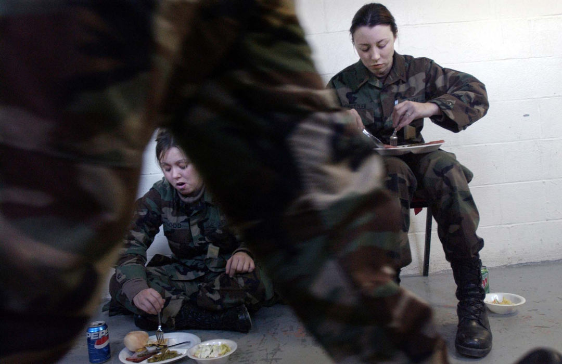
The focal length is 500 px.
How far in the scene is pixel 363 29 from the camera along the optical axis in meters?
2.11

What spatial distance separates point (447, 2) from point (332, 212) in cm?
228

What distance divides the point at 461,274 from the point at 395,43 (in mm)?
1300

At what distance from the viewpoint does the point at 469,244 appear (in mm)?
1710

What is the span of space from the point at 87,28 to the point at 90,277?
9.0 inches

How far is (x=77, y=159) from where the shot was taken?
0.44 meters

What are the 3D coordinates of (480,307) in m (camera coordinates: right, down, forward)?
(0.68, 0.43, 1.70)

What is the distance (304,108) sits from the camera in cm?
65

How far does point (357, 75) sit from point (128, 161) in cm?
191

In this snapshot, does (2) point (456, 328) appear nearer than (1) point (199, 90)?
No

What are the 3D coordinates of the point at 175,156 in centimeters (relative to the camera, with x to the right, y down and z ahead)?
(-47, -11, 218)

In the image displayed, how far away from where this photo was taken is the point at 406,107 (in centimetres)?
193

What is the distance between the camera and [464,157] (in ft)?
8.46

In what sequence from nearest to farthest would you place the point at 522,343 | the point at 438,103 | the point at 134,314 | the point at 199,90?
the point at 199,90, the point at 522,343, the point at 438,103, the point at 134,314

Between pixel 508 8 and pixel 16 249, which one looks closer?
pixel 16 249

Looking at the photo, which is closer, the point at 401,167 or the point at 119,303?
the point at 401,167

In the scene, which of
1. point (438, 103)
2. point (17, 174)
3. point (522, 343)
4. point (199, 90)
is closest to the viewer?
point (17, 174)

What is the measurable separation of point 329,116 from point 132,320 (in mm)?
1976

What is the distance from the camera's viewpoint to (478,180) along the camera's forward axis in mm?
2598

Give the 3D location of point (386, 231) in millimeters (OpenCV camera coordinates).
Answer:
(136, 63, 639)

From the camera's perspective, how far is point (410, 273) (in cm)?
261

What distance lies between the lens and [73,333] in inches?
18.7

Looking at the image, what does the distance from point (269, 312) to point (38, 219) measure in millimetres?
1909
